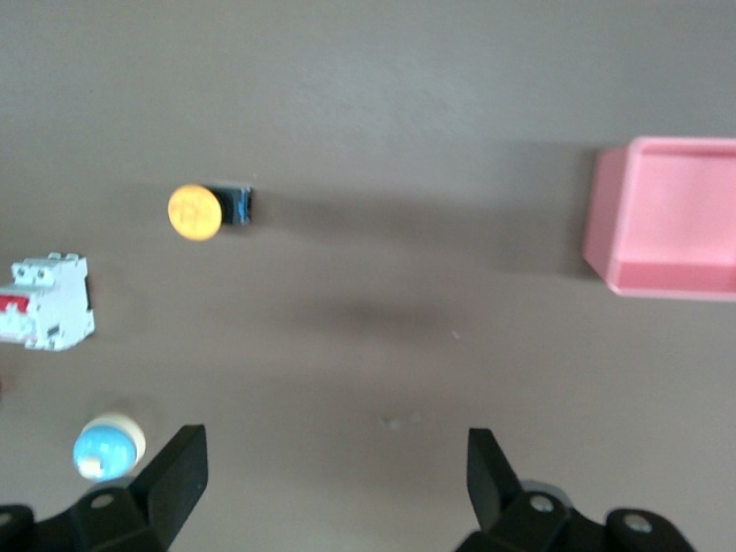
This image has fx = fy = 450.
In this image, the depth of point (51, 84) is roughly 14.6 in.
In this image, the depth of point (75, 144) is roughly 15.1 in.
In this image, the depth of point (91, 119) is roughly 14.8 in.
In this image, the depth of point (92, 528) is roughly 3.8 in.
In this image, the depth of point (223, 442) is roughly 17.9 in.
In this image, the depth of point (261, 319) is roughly 16.4 in.
